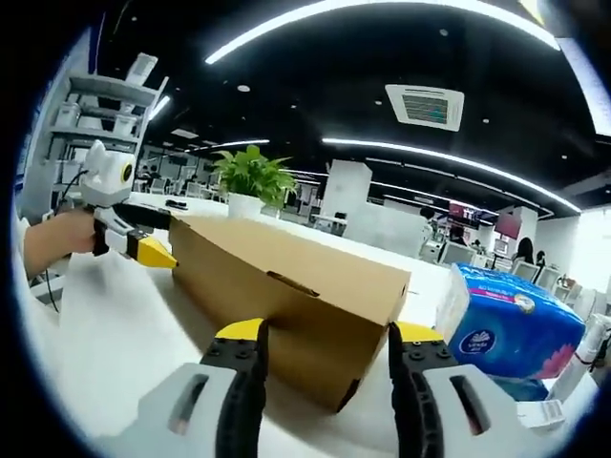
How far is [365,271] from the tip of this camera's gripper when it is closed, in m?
0.06

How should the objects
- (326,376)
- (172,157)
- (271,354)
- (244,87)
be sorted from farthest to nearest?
(172,157)
(244,87)
(271,354)
(326,376)

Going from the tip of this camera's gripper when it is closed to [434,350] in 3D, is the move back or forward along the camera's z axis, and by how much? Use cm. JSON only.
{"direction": "back", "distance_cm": 6.2}

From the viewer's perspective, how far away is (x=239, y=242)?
0.573 ft

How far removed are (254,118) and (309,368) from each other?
4571 mm

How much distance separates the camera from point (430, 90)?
1.56 m

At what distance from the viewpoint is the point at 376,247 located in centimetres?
113.4

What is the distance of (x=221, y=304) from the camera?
153 millimetres

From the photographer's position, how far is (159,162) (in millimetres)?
4055

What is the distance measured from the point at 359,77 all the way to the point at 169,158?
528.4 centimetres

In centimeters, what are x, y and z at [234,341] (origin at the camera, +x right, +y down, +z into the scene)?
(-4.2, 5.3, 8.0)

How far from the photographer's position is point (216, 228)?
20.7 cm

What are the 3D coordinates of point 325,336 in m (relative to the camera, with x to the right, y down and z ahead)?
(0.002, 0.057, 0.100)

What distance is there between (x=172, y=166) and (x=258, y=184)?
557.1 cm

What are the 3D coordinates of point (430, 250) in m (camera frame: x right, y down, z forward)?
(1.628, 0.274, 2.691)

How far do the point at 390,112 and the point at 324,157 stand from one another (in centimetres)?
280.1

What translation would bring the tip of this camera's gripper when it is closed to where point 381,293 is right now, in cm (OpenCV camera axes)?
(3.0, -1.3, 0.1)

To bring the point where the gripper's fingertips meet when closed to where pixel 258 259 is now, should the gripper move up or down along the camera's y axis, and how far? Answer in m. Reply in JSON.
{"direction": "up", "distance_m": 0.035}

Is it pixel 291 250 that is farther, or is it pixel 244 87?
pixel 244 87

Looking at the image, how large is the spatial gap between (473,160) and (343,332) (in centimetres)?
415.4

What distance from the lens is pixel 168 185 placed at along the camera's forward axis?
13.420 ft

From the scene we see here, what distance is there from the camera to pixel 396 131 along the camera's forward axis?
2.97m

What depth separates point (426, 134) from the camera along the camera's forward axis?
270.3 centimetres

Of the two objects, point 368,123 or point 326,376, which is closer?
point 326,376

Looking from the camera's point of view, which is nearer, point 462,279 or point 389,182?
point 462,279

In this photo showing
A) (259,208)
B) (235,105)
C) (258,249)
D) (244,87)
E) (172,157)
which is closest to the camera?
(258,249)

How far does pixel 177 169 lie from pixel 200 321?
6039mm
